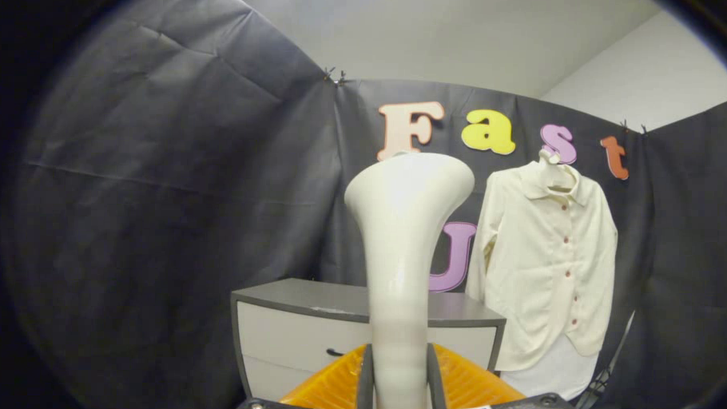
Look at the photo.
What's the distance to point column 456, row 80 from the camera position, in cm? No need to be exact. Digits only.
222
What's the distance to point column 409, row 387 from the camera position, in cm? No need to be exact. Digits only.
10
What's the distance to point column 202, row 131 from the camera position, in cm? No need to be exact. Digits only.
50
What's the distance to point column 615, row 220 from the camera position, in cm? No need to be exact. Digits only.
77
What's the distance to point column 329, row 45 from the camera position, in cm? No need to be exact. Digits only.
190
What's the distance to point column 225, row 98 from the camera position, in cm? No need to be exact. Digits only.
55
